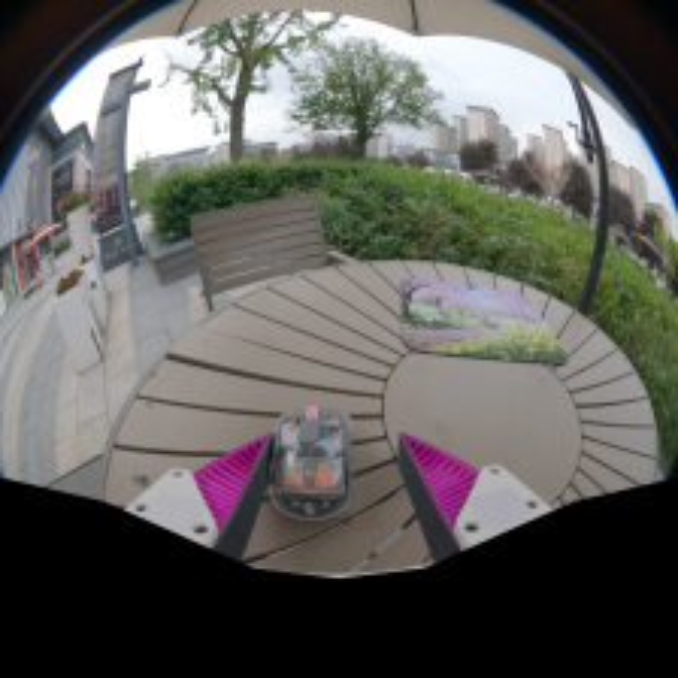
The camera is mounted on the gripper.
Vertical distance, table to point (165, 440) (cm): 0
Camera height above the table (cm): 20
